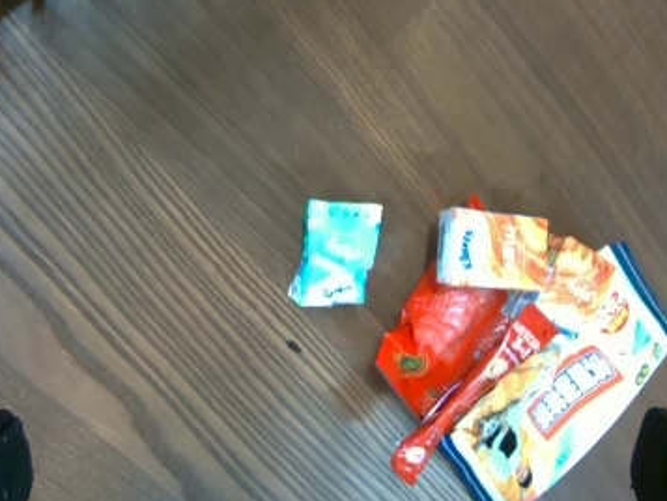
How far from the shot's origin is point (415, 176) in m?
0.447

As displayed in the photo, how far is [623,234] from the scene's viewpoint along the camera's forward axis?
0.520 m

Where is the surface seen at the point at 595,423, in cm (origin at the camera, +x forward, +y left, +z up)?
(49.9, -21.4, -14.1)

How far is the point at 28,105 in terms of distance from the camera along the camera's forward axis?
35.5 cm

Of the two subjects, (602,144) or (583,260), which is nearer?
(583,260)

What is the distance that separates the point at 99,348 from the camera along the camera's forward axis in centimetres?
39.1

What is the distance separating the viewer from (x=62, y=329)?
1.253 ft

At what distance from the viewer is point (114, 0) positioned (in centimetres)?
36.2

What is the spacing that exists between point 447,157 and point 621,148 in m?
0.166

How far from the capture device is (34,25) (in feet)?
1.147

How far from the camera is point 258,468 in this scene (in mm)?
440

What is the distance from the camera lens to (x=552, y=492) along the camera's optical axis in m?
0.536

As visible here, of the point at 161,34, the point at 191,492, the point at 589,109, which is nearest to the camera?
the point at 161,34

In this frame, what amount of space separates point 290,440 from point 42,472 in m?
0.165

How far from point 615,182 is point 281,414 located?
0.334 m

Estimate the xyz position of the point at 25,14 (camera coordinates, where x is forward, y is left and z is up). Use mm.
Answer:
(347, 181, 138)

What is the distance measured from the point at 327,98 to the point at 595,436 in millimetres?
349

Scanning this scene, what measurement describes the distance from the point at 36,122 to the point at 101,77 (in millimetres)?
47

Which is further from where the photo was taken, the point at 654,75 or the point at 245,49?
the point at 654,75

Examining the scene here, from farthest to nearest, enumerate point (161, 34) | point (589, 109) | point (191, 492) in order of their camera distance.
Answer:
point (589, 109), point (191, 492), point (161, 34)

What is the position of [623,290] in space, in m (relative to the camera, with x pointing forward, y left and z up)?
(0.464, -0.221, -0.031)

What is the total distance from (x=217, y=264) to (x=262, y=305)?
1.70 inches

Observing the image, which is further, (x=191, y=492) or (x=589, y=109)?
(x=589, y=109)
